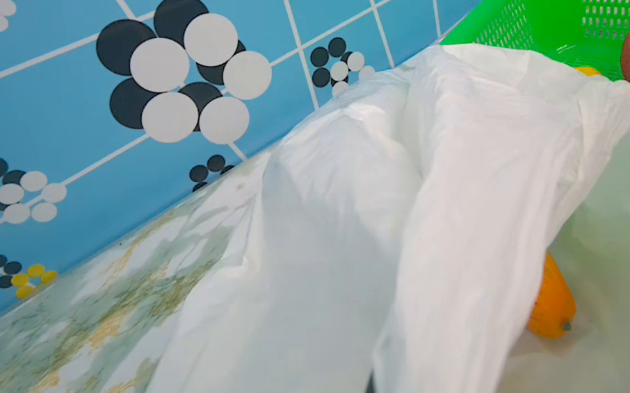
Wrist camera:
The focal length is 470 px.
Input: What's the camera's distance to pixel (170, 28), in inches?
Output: About 19.6 inches.
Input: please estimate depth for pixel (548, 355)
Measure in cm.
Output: About 28.9 centimetres.
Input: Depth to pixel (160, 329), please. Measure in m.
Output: About 0.439 metres.
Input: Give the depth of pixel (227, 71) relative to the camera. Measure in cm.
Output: About 54.1 centimetres.
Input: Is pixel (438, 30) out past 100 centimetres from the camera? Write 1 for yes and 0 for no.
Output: 0
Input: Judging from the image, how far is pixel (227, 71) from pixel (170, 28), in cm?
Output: About 7.3 centimetres.
